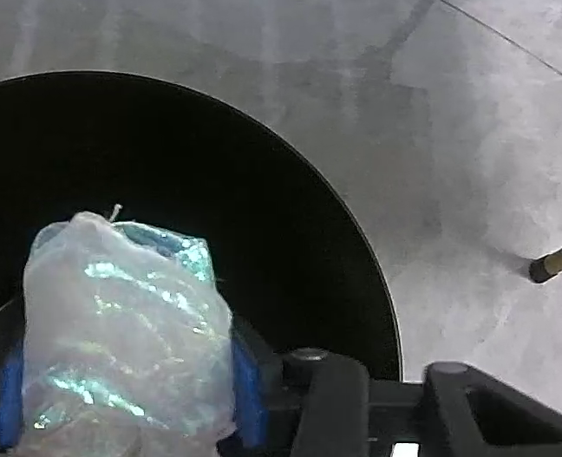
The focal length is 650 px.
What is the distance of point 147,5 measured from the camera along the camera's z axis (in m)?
0.56

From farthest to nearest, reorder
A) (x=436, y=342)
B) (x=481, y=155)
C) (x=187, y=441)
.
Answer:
(x=481, y=155)
(x=436, y=342)
(x=187, y=441)

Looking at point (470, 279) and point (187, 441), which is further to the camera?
point (470, 279)

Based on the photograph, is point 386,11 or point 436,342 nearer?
point 436,342

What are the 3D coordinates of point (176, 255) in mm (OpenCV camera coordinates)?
(-24, 6, 147)

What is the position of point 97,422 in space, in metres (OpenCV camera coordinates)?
(-0.034, 0.038, 0.118)

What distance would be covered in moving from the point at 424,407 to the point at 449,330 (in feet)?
1.55

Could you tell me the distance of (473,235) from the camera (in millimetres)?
589

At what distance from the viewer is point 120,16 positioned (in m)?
0.55

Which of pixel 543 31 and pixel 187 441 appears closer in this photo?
pixel 187 441

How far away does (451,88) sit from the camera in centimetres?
63.6

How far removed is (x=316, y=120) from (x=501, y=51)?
25.8 cm

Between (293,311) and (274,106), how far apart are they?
0.32m

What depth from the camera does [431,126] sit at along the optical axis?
2.008 ft

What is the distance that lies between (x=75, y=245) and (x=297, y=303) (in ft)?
0.51

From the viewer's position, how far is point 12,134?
23.9 cm

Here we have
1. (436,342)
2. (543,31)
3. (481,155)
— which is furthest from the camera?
(543,31)

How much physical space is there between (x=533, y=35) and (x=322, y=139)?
0.33 meters

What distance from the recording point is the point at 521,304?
0.58m

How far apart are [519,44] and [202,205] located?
541mm

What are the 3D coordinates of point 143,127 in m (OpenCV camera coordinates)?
(-0.055, -0.041, 0.255)

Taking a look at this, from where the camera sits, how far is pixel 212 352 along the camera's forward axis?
0.13 meters

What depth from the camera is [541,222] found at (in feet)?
2.03
